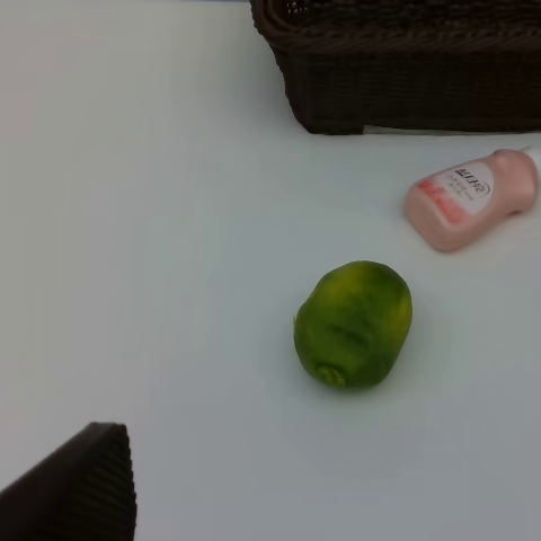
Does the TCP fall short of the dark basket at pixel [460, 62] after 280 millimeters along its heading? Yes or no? Yes
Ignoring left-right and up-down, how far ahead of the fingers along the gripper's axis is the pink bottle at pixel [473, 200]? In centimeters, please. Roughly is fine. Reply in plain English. The axial distance from the jaws to the pink bottle at pixel [473, 200] is 32 centimeters.
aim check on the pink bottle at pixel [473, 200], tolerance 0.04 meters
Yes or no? No
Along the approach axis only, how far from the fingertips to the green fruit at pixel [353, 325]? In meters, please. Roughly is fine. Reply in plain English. The along-axis distance from the fingertips to the green fruit at pixel [353, 325] works out to 0.22 meters.
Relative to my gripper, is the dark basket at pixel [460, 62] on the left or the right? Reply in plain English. To bring the tool in line with the dark basket at pixel [460, 62], nudge it right.
